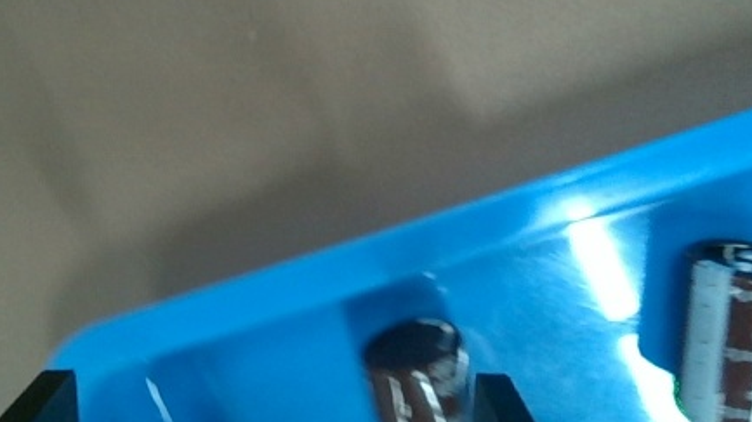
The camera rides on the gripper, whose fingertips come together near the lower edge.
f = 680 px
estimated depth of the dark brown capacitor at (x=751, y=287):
0.17 m
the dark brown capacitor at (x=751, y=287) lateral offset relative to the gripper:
0.12 m right
